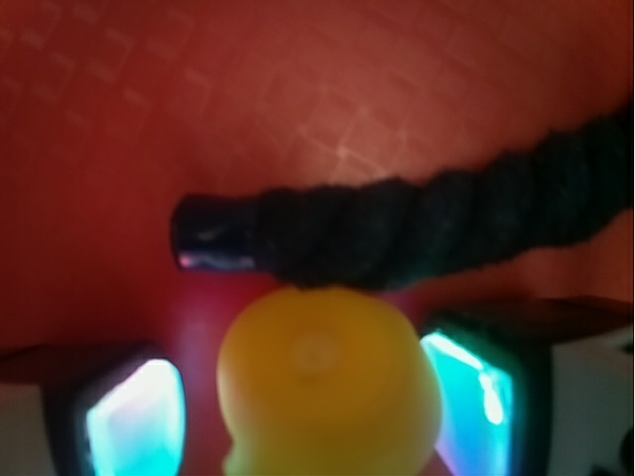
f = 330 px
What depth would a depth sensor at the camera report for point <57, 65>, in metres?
about 0.062 meters

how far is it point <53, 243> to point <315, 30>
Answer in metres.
about 0.070 meters

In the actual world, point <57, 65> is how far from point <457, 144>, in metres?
about 0.085 meters

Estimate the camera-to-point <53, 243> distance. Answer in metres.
about 0.066 meters

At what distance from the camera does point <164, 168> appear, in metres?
about 0.066 meters

